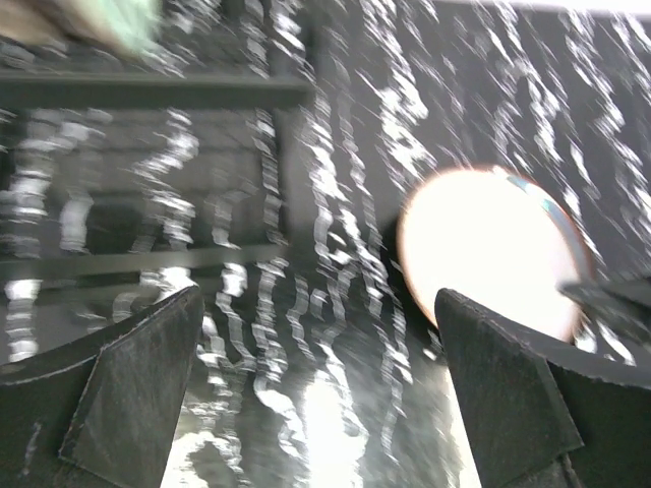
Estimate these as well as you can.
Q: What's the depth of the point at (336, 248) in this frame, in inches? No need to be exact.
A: 16 inches
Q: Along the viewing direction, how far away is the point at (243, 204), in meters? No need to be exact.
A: 0.41 meters
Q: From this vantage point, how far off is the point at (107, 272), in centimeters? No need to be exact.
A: 33 centimeters
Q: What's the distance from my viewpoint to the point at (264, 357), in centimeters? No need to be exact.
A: 36 centimeters
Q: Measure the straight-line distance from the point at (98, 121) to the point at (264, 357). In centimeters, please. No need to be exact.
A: 29 centimeters
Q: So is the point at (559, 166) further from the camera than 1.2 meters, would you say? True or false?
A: false
